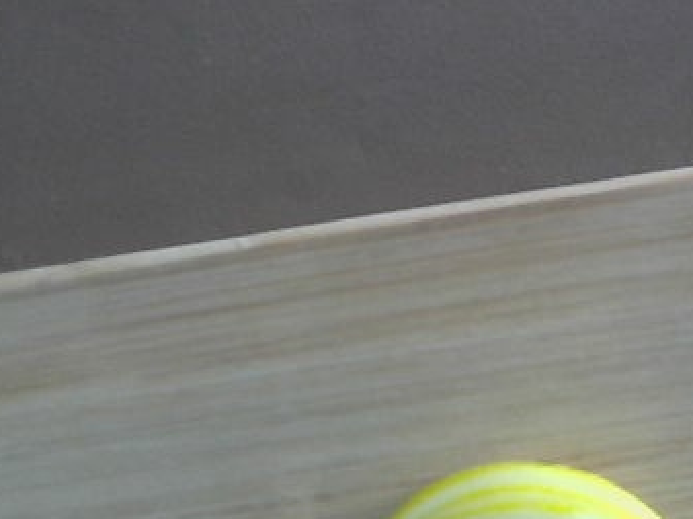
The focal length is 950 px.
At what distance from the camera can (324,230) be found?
0.517 feet

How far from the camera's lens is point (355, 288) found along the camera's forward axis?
15.7 cm

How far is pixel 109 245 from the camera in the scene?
0.584 ft

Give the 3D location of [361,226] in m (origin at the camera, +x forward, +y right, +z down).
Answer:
(0.157, 0.003, -0.005)

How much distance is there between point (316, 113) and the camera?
0.563 feet

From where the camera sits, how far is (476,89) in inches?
6.60

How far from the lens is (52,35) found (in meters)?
0.177

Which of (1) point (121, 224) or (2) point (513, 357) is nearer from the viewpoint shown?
(2) point (513, 357)

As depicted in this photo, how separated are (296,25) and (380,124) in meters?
0.024

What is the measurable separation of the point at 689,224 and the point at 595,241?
0.016 metres

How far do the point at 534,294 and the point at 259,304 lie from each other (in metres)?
0.045

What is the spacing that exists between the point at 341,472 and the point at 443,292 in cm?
3.3

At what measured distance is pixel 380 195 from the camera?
0.171 metres

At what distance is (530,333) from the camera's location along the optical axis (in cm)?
15.4

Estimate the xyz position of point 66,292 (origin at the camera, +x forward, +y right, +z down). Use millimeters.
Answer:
(163, -46, 5)

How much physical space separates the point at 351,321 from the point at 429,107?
42 millimetres

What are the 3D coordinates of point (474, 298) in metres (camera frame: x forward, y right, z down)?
(0.154, 0.021, 0.006)

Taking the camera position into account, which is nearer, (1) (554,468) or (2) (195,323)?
(1) (554,468)

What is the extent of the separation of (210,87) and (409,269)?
0.169ft

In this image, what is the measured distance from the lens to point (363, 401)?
15.7 centimetres

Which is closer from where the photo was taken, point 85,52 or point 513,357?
point 513,357
